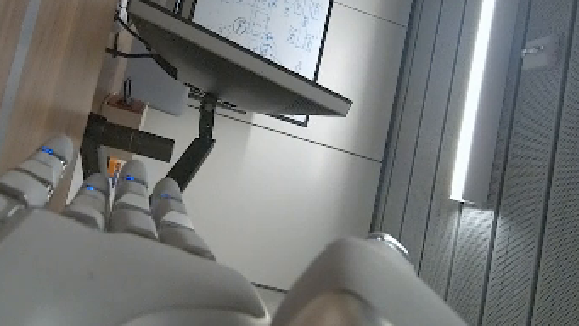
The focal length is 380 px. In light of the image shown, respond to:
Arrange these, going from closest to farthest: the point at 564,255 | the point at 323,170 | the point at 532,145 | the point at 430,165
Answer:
the point at 564,255, the point at 532,145, the point at 430,165, the point at 323,170

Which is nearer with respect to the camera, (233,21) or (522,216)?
(522,216)

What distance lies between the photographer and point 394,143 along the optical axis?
2384 mm

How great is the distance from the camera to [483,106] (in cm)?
177.8

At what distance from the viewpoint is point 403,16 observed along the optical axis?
7.996ft

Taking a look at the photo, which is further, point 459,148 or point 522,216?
point 459,148

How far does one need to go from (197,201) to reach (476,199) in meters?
1.332

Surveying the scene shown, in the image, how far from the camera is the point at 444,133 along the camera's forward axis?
205.7cm

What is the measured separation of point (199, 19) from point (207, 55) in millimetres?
1443

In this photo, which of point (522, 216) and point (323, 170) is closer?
point (522, 216)

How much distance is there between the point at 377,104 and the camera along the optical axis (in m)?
2.421

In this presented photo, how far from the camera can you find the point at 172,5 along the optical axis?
1.820 m

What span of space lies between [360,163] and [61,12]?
222.0cm

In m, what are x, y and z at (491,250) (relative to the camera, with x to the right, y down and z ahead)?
(0.781, 0.317, 1.725)

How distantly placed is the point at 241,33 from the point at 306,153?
2.506 ft

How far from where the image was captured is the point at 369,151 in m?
2.424

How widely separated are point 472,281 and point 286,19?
1.400m

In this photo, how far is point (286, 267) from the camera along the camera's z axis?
7.527 feet

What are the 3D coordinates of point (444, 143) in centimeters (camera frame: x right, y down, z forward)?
(73.2, -9.7, 204.5)

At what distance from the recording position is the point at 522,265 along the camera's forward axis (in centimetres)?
160.5

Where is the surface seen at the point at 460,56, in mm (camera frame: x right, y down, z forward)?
(821, -495, 2054)

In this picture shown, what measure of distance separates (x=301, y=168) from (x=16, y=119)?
2.072m

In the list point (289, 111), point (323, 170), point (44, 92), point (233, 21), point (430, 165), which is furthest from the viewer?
point (323, 170)
